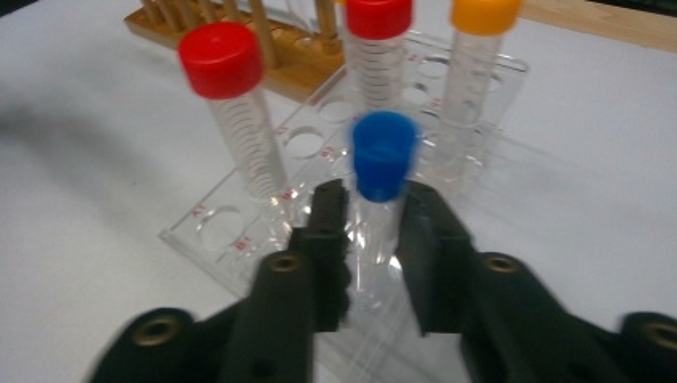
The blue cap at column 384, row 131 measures 10 mm across.
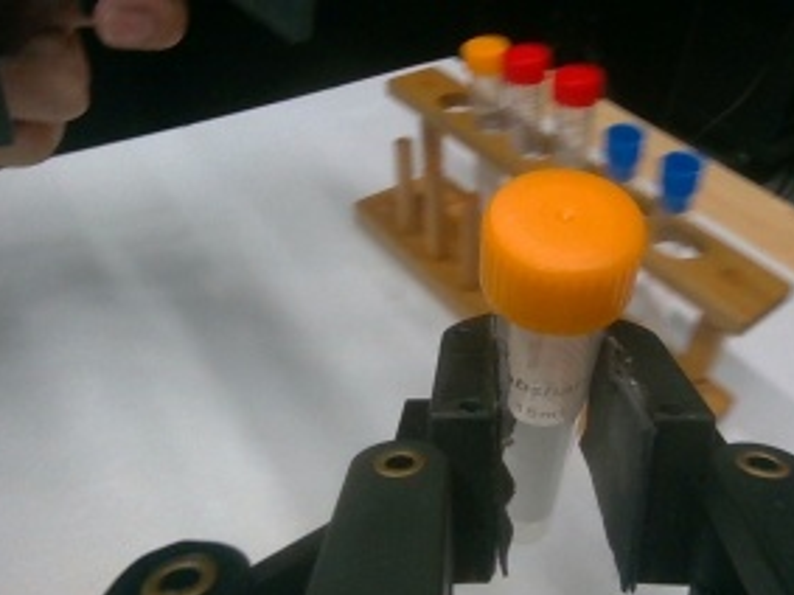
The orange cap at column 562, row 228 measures 16 mm across.
